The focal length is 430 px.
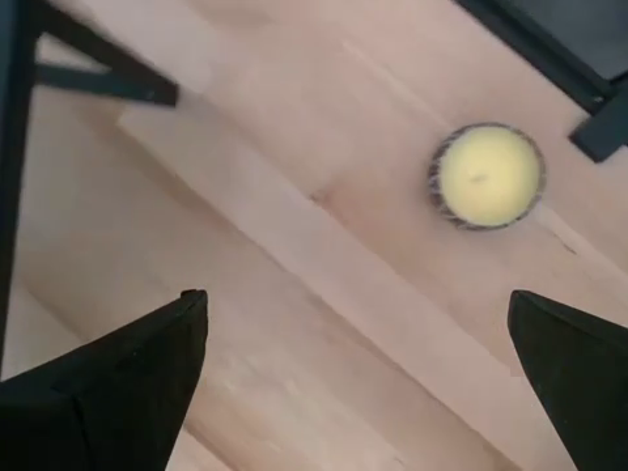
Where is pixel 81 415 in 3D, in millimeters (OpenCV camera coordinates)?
(-33, 25, 59)

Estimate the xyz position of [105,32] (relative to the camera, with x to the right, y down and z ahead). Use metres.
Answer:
(-0.141, -0.138, 0.290)

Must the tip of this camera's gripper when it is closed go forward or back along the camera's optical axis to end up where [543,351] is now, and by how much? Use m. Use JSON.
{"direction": "back", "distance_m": 0.018}

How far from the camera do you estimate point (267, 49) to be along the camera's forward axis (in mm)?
277

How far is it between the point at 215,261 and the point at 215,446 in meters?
0.134

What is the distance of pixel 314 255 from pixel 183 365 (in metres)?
0.196

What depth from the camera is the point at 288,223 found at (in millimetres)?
284

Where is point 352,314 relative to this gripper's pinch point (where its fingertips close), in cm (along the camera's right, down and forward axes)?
(1.3, 3.3, 17.4)

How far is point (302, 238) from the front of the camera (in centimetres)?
28.3

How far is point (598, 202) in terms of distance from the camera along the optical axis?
0.259 meters

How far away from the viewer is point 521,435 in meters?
0.275

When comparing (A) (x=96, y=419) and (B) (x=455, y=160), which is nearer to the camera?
(A) (x=96, y=419)

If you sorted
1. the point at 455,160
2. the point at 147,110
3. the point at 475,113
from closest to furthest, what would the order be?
1. the point at 455,160
2. the point at 475,113
3. the point at 147,110

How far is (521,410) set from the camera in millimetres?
274

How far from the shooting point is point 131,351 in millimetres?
72

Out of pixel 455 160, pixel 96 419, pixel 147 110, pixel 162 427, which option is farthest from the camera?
pixel 147 110

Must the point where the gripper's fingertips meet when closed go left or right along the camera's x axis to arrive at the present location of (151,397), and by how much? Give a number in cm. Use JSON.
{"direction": "left", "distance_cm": 4.3}

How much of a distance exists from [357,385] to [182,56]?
250 millimetres

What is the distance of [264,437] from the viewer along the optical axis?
29.7 cm

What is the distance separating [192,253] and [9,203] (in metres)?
0.137

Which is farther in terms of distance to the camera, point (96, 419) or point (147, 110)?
point (147, 110)

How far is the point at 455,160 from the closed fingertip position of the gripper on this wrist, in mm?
156

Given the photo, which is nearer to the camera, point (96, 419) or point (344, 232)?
point (96, 419)

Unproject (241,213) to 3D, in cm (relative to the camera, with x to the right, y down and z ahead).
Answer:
(-4.9, -1.4, 28.7)

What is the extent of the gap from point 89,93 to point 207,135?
3.46 inches

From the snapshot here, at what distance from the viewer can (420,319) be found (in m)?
0.278
